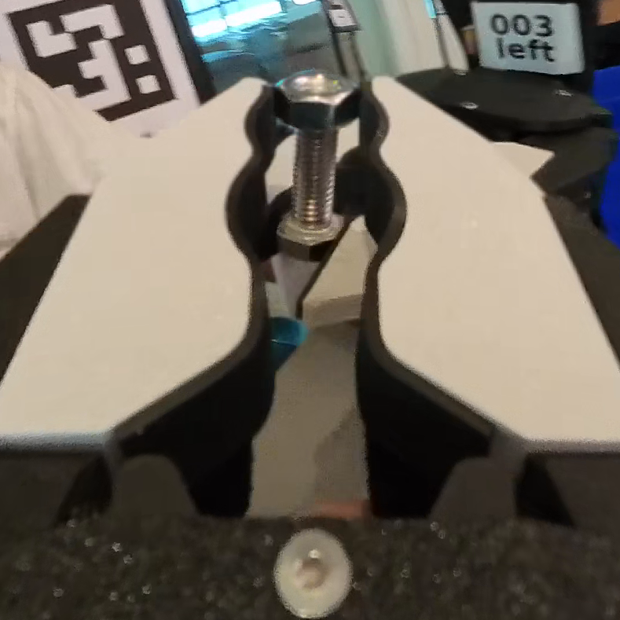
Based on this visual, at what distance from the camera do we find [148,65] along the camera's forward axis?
0.717 m

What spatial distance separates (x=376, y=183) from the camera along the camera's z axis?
0.099 metres

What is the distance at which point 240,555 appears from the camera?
0.190ft

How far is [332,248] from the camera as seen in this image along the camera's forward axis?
148 mm

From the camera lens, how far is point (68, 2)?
65.8cm

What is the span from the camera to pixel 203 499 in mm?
318

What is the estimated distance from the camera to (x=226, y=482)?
33.2cm

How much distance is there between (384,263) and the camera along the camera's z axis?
8.4cm
